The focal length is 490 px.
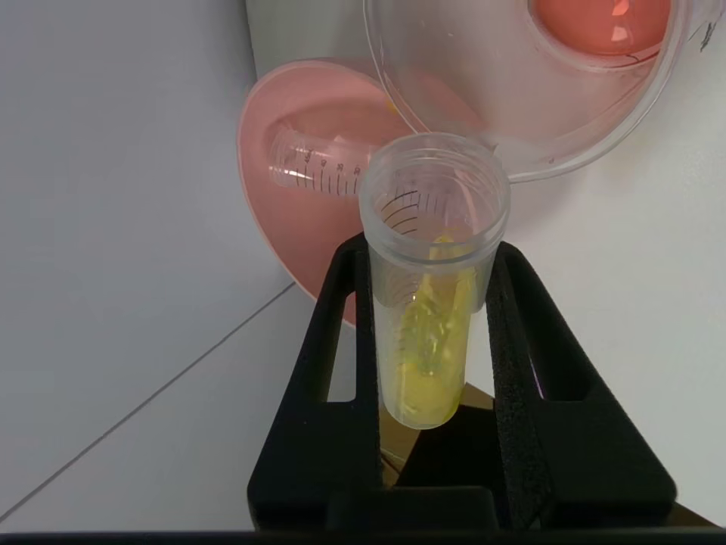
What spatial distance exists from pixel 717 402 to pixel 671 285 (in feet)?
0.251

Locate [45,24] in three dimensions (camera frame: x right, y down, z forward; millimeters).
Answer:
(-145, -113, 228)

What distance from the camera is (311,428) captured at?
0.076 metres

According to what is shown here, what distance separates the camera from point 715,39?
16.9cm

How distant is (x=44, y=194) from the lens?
10.28 inches

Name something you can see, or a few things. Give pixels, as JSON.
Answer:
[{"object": "clear graduated tube", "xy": [309, 167]}, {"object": "beaker", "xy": [530, 76]}]

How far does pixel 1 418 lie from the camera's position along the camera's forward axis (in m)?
0.298

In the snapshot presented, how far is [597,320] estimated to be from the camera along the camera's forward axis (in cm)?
27.0

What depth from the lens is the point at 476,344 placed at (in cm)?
34.2

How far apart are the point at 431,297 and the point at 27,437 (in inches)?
12.60

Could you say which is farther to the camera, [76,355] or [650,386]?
[76,355]

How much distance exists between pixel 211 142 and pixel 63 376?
17.7cm

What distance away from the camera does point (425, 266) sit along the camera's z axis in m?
0.105

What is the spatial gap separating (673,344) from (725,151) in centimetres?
10.8

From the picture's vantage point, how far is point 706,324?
23.0 centimetres

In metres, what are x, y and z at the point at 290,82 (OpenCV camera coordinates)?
(-0.033, -0.086, 0.223)

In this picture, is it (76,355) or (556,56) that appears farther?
(76,355)

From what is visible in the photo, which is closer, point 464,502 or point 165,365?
point 464,502
